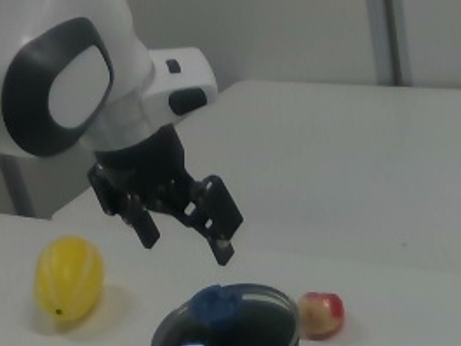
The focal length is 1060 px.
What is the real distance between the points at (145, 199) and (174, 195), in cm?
4.2
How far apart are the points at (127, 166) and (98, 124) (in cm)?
5.5
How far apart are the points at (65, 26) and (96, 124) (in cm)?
10.8
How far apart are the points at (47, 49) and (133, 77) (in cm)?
10.5
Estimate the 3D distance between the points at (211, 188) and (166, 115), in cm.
8.3
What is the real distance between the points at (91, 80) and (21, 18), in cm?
6.6
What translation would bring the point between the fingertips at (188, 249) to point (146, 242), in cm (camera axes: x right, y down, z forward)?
-4.4, -0.8, 0.8
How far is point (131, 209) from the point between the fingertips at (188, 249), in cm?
7.5
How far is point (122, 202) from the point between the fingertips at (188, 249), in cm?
7.9
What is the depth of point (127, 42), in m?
0.86
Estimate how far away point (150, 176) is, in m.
0.94
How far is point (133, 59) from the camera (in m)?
0.87
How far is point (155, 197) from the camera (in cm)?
97.8
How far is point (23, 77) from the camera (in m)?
0.76
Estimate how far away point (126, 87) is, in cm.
87.1
